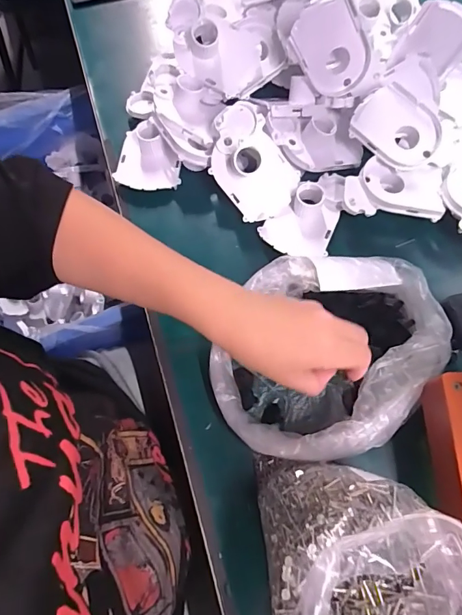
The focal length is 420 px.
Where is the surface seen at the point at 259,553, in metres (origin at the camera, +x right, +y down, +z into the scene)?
(0.022, 0.191, 0.328)

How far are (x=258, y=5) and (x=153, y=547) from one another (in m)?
0.518

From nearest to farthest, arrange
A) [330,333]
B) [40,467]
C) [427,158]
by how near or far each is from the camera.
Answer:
[40,467] → [330,333] → [427,158]

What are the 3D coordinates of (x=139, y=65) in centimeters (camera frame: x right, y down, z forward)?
(-11.0, -29.0, 50.7)

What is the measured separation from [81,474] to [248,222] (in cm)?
27.4

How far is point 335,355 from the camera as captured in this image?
0.307 metres

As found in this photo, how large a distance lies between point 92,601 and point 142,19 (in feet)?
1.996

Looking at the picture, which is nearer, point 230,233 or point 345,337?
point 345,337

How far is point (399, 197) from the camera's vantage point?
411 mm

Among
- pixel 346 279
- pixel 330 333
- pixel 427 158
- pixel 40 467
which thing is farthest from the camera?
pixel 427 158

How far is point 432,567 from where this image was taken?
0.243m

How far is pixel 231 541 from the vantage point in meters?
0.334

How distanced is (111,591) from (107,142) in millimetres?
421

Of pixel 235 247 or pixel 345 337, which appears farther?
pixel 235 247

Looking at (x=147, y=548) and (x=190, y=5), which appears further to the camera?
(x=190, y=5)

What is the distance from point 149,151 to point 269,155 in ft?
0.424

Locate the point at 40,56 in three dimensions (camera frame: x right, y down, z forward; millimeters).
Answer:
(-683, -903, 1520)

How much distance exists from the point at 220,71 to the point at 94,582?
44.5 cm

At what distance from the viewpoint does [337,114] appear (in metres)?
0.447

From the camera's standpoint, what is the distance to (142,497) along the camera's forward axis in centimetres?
35.9

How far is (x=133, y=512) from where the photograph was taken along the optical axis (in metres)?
0.332

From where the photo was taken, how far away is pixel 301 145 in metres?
0.425

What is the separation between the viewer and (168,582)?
31.4 centimetres
